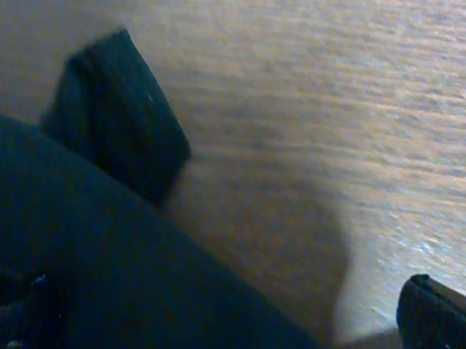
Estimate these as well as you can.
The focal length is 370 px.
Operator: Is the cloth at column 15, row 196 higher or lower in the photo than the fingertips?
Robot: higher
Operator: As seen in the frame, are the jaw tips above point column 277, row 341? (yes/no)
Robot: yes
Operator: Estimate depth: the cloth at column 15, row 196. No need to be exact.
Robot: approximately 11 centimeters
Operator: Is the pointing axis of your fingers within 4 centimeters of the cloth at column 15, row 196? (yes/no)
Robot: no
